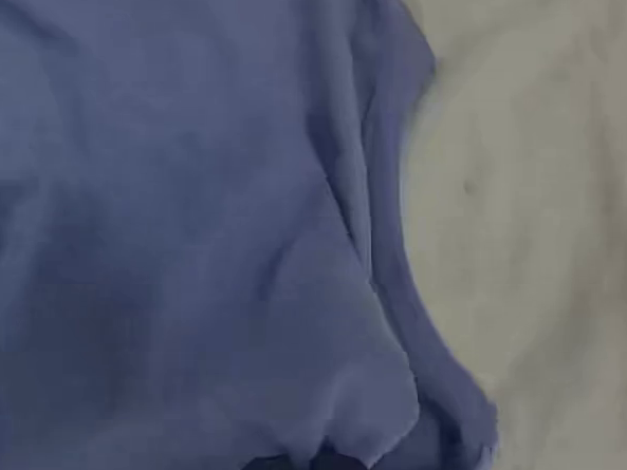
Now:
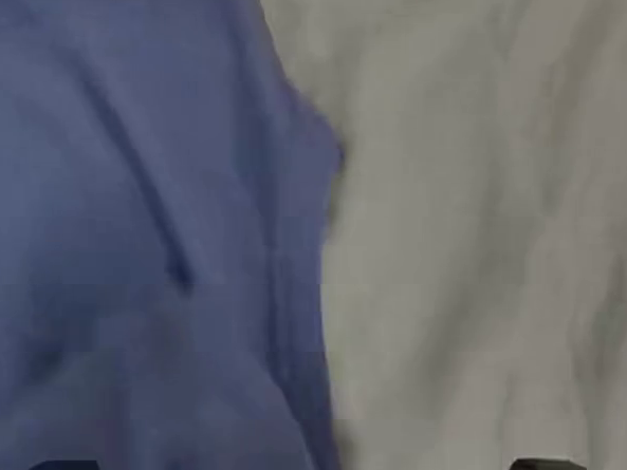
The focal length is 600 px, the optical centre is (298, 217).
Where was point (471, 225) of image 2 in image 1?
[590, 207]
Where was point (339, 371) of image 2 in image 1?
[487, 331]
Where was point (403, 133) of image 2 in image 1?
[524, 122]
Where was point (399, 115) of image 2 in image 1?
[518, 106]
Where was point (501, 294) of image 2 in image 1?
[621, 269]
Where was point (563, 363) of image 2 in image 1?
out of view
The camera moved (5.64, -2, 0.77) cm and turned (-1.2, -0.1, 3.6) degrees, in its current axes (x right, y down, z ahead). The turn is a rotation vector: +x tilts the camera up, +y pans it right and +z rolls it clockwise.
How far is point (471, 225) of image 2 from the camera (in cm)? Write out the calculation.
In image 1: (590, 207)
Lens distortion: too large to triangulate
Estimated depth ~ 22.6 cm
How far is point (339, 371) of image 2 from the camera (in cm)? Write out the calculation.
In image 1: (487, 331)
Lens distortion: too large to triangulate
Estimated depth ~ 19.9 cm
